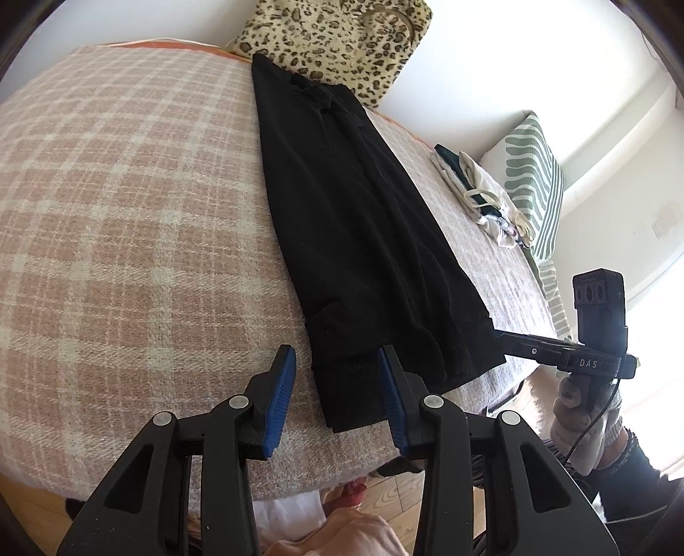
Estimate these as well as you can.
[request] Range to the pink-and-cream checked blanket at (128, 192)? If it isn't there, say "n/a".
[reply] 11.5 cm
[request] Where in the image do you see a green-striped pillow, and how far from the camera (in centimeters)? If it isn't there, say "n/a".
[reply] (534, 180), 68.5 cm
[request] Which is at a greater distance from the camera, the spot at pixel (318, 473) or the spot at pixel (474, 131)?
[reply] the spot at pixel (474, 131)
